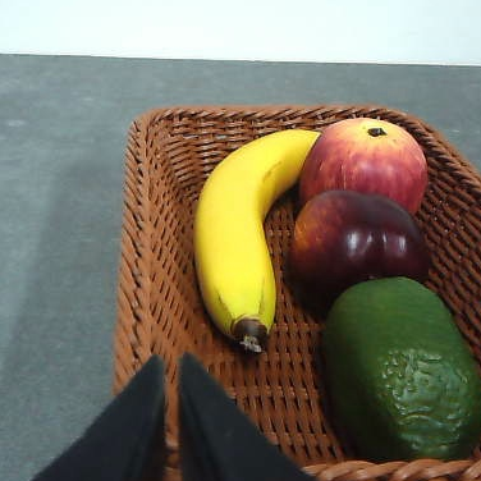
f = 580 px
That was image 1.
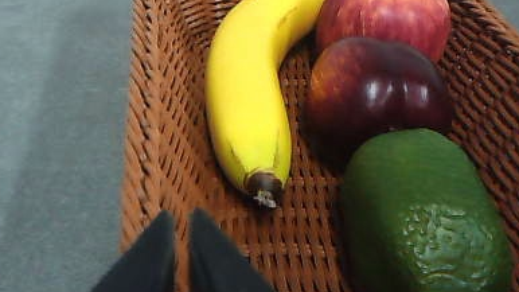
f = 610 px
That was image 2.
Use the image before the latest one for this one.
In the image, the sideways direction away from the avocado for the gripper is left.
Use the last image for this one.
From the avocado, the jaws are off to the left as seen in the photo.
